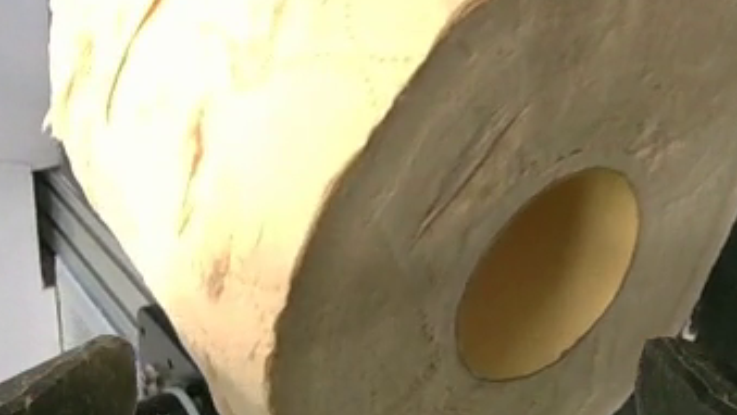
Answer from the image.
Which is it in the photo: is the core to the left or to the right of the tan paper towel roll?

Right.

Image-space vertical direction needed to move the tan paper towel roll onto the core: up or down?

Down.

